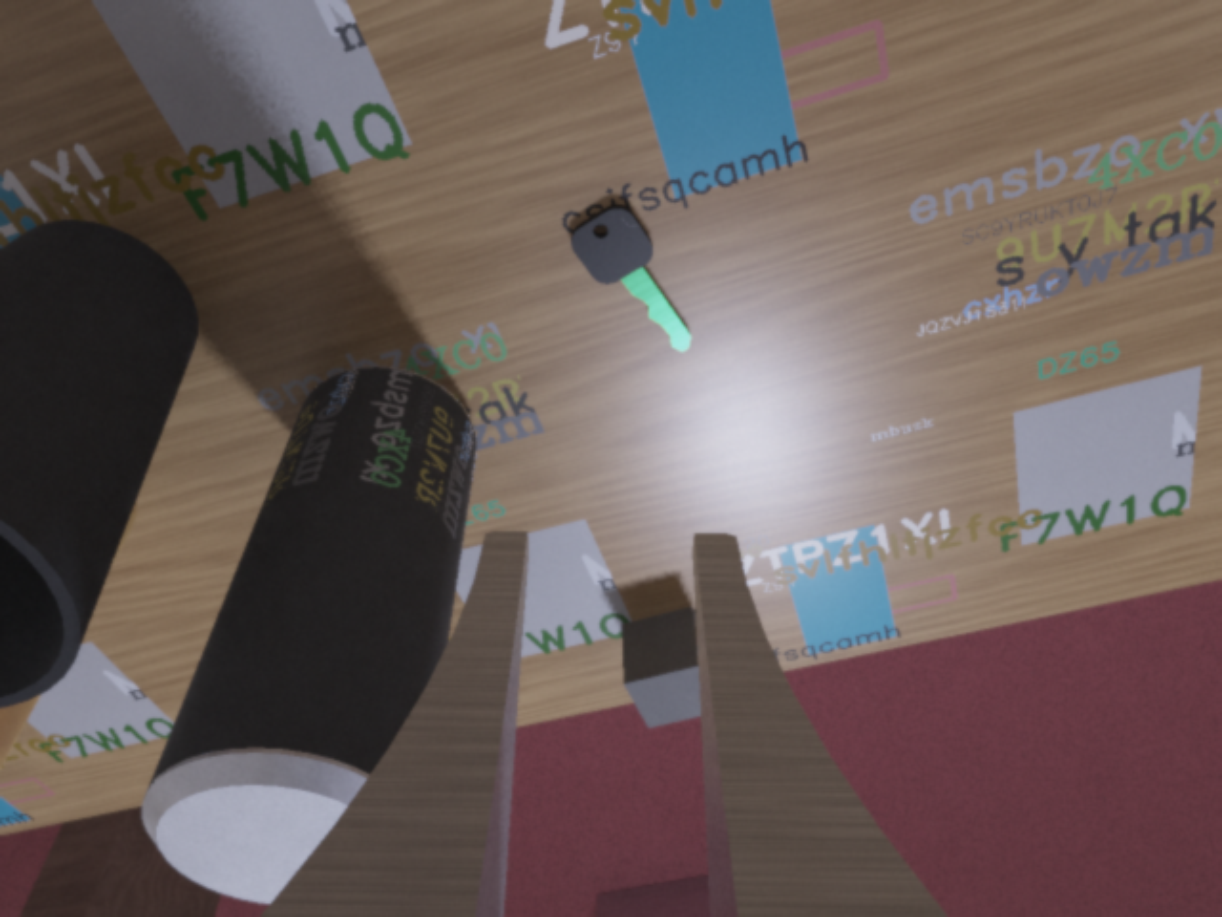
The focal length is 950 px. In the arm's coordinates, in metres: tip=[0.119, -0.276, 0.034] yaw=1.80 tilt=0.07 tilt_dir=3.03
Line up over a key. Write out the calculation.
Key: pixel (627, 262)
Where the gripper would land: (603, 228)
Error right in the picture ≈ 0.006 m
Error up in the picture ≈ -0.009 m
Picture right, in the arm's axes = (cos(yaw), sin(yaw)) = (cos(1.80), sin(1.80)) = (-0.227, 0.974)
Picture up, in the arm's axes = (-sin(yaw), cos(yaw)) = (-0.974, -0.227)
Move = error right · picture right + error up · picture up = 0.006 · (-0.227, 0.974) + (-0.009) · (-0.974, -0.227) = (0.007, 0.008) m
Target = tip + move = (0.119, -0.276) + (0.007, 0.008) = (0.126, -0.268) m
Distance to move = √(0.007² + 0.008²) = 0.011 m
Lined up already (within 0.02 m)? 0.011 < 0.02, so yes
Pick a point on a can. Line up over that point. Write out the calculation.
Can: pixel (319, 631)
Where the gripper would land: (603, 228)
Error right in the picture ≈ -0.059 m
Error up in the picture ≈ -0.041 m
Picture right, in the arm's axes = (cos(yaw), sin(yaw)) = (cos(1.80), sin(1.80)) = (-0.227, 0.974)
Picture up, in the arm's axes = (-sin(yaw), cos(yaw)) = (-0.974, -0.227)
Move = error right · picture right + error up · picture up = -0.059 · (-0.227, 0.974) + (-0.041) · (-0.974, -0.227) = (0.053, -0.048) m
Target = tip + move = (0.119, -0.276) + (0.053, -0.048) = (0.172, -0.324) m
Distance to move = √(0.053² + (-0.048)²) = 0.072 m
Lined up already (within 0.02 m)? 0.072 ≥ 0.02, so no
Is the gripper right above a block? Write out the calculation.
Block: pixel (663, 667)
Where the gripper would land: (603, 228)
Error right in the picture ≈ 0.020 m
Error up in the picture ≈ -0.151 m
Picture right, in the arm's axes = (cos(yaw), sin(yaw)) = (cos(1.80), sin(1.80)) = (-0.227, 0.974)
Picture up, in the arm's axes = (-sin(yaw), cos(yaw)) = (-0.974, -0.227)
Move = error right · picture right + error up · picture up = 0.020 · (-0.227, 0.974) + (-0.151) · (-0.974, -0.227) = (0.143, 0.054) m
Target = tip + move = (0.119, -0.276) + (0.143, 0.054) = (0.262, -0.222) m
Distance to move = √(0.143² + 0.054²) = 0.153 m
Lined up (within 0.02 m)? 0.153 ≥ 0.02, so no
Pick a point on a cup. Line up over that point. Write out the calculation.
Cup: pixel (77, 426)
Where the gripper would land: (603, 228)
Error right in the picture ≈ -0.108 m
Error up in the picture ≈ -0.008 m
Picture right, in the arm's axes = (cos(yaw), sin(yaw)) = (cos(1.80), sin(1.80)) = (-0.227, 0.974)
Picture up, in the arm's axes = (-sin(yaw), cos(yaw)) = (-0.974, -0.227)
Move = error right · picture right + error up · picture up = -0.108 · (-0.227, 0.974) + (-0.008) · (-0.974, -0.227) = (0.032, -0.103) m
Target = tip + move = (0.119, -0.276) + (0.032, -0.103) = (0.151, -0.379) m
Distance to move = √(0.032² + (-0.103)²) = 0.108 m
Lined up already (within 0.02 m)? 0.108 ≥ 0.02, so no
